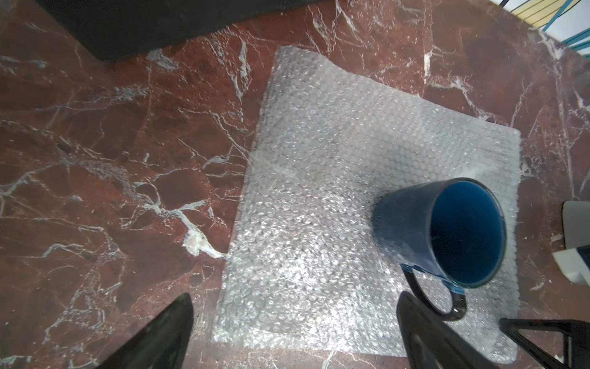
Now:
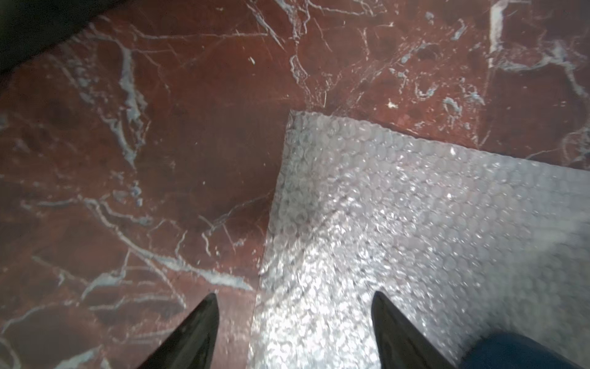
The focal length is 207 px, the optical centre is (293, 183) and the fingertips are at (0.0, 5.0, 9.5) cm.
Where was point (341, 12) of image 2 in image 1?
[351, 44]
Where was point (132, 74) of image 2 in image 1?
[245, 54]
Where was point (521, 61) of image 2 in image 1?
[440, 83]
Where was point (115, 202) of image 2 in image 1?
[228, 117]
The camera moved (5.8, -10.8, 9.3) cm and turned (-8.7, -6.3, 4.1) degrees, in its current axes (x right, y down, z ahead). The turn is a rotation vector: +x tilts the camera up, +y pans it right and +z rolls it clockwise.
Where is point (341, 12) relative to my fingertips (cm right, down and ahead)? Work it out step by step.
Match in image 1: (351, 44)
Lens distortion: small
With the camera's turn undone = (351, 44) rotated by (8.7, 6.3, -4.1) degrees = (373, -20)
Shift in x = 373 - 341 = 32 px
Pixels from centre = 373 - 293 = 80 px
Depth = (focal length × move right - pixels from centre × move ahead) / shift = (207 × 5.8 - 80 × 9.3) / 32 = (1200.6 - 744) / 32 = 456.6 / 32 = 14.3 cm
Right of the camera ≈ 3.3 cm
Down from the camera ≈ -11.1 cm
From the fingertips = (right, down, depth) - fingertips = (3.3, -11.1, 14.3) - (0.0, 5.0, 9.5) = (3.3, -16.1, 4.8) cm
Is that point where the fingertips would close? no
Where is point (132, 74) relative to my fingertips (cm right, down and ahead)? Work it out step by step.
Match in image 1: (245, 54)
Lens distortion: small
With the camera's turn undone = (245, 54) rotated by (8.7, 6.3, -4.1) degrees = (253, 13)
Shift in x = 253 - 132 = 121 px
Pixels from centre = 253 - 293 = -40 px
Depth = (focal length × move right - pixels from centre × move ahead) / shift = (207 × 5.8 - (-40) × 9.3) / 121 = (1200.6 - (-372)) / 121 = 1572.6 / 121 = 13.0 cm
Right of the camera ≈ -10.2 cm
Down from the camera ≈ -6.4 cm
From the fingertips = (right, down, depth) - fingertips = (-10.2, -6.4, 13.0) - (0.0, 5.0, 9.5) = (-10.2, -11.4, 3.5) cm
Is that point where the fingertips would close? no
